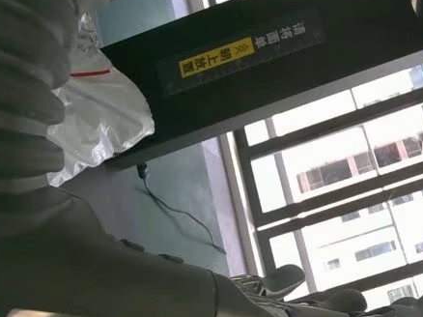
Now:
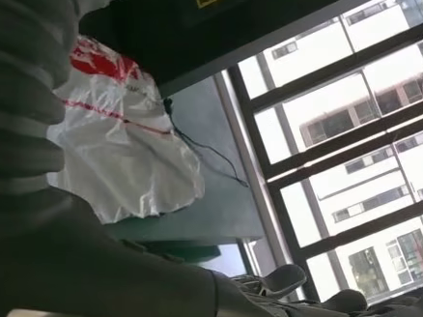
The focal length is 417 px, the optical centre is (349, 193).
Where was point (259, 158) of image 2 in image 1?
[251, 206]
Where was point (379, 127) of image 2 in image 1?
[376, 183]
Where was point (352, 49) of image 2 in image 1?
[355, 106]
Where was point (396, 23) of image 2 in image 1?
[401, 84]
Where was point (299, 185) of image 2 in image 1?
[291, 234]
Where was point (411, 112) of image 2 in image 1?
[410, 171]
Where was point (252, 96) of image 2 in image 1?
[251, 143]
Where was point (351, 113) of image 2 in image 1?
[350, 163]
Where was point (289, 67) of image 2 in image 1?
[290, 119]
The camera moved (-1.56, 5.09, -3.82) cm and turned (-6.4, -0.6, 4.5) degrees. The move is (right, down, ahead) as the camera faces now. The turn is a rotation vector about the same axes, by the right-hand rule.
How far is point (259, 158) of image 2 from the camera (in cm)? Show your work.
Match in image 1: (251, 206)
Lens distortion: small
Corrected for the turn = (251, 206) rotated by (6.4, 0.6, -4.5) degrees = (255, 167)
Parallax in y = 167 - 158 = 9 px, too small to triangulate
Estimated depth: about 283.7 cm
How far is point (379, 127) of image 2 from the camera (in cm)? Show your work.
Match in image 1: (376, 183)
Lens distortion: small
Corrected for the turn = (376, 183) rotated by (6.4, 0.6, -4.5) degrees = (378, 134)
Parallax in y = 134 - 127 = 7 px, too small to triangulate
Estimated depth: about 272.4 cm
